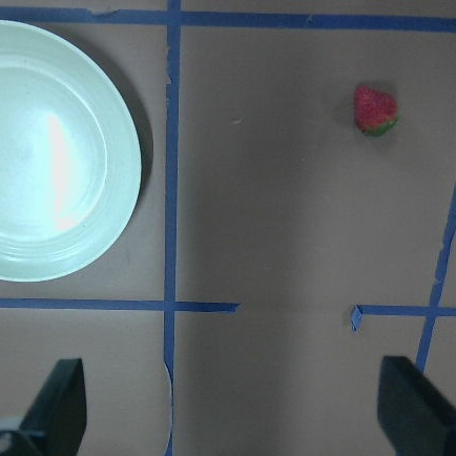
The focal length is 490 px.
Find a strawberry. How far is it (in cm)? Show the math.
Position in the image: (374, 105)
Endpoints: (376, 90), (376, 136)
Apparent size = 136 - 90 = 46 px
True size: about 3.3 cm
Depth = focal length * true size / apparent size = 490 * 3.3 / 46 = 35.2 cm
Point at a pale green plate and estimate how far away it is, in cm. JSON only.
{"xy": [8, 139], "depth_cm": 38.7}
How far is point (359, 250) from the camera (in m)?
0.426
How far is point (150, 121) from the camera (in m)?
0.388
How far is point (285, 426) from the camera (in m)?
0.493
